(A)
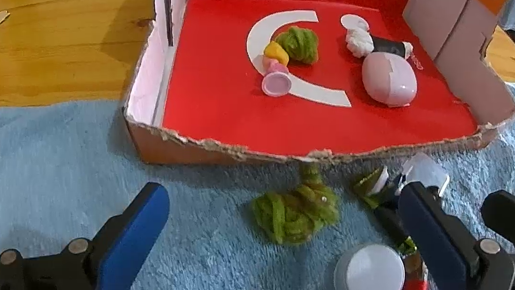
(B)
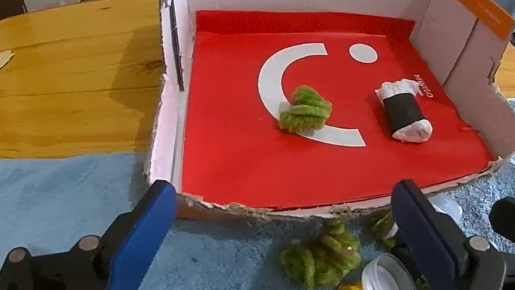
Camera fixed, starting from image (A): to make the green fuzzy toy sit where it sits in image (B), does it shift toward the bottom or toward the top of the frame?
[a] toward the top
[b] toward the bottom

[b] toward the bottom

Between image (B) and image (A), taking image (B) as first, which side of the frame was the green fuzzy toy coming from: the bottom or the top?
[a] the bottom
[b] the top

[a] the bottom

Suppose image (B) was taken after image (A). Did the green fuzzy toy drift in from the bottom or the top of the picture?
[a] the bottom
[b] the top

[b] the top

